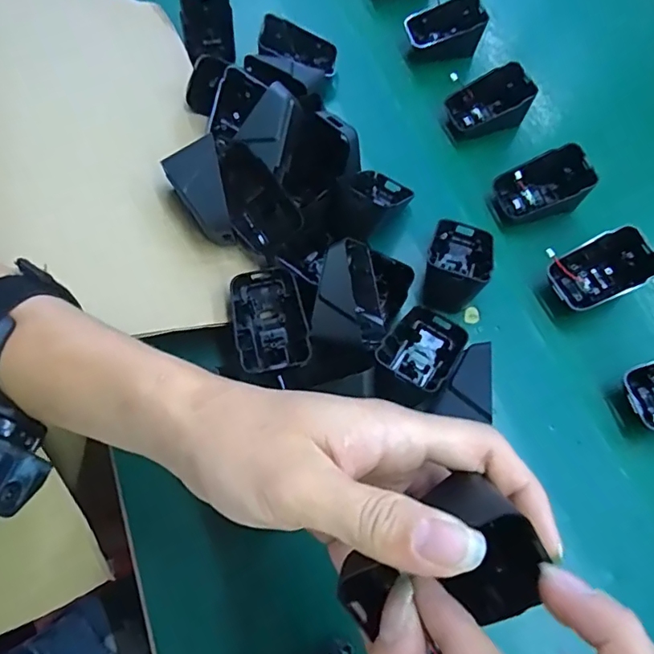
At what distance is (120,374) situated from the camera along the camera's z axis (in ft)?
0.686

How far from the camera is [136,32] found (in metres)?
0.439

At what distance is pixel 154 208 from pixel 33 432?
17.7 cm

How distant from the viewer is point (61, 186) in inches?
13.62

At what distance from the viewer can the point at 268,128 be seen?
1.223 ft

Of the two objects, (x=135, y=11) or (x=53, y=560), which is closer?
(x=53, y=560)

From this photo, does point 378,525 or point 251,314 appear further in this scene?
point 251,314

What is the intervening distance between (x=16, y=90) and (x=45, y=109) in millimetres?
23

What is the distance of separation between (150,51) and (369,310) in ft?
0.944

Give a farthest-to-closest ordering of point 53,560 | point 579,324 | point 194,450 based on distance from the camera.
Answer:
point 579,324
point 53,560
point 194,450

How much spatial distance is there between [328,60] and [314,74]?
0.046 m

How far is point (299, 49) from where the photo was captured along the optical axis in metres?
0.469

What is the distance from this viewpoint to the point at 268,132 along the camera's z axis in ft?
1.226

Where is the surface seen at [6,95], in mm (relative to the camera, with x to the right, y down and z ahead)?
(-220, -160, 364)

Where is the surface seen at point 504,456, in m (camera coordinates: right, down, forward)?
(0.065, 0.048, 0.194)

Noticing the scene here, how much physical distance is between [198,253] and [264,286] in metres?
0.052

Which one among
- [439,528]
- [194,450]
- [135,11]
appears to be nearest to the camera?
[439,528]

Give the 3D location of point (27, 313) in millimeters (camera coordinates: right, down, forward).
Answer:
(-129, -6, 227)

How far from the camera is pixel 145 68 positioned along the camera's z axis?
0.422 meters

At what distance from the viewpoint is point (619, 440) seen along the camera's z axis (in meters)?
0.365

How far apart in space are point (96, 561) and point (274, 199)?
0.902 feet

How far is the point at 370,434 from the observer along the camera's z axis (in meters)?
0.186

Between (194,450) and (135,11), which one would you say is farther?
(135,11)
